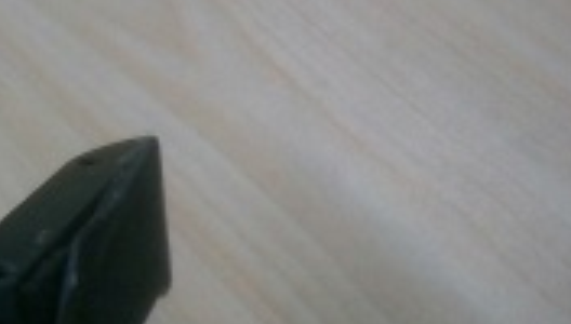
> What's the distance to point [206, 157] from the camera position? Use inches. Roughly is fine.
The depth is 6 in.
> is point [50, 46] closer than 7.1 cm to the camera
No
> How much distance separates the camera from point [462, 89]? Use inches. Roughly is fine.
That's 5 in.
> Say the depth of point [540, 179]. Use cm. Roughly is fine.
13 cm.
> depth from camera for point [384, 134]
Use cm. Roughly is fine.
14 cm or so.
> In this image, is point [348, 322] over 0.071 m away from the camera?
Yes
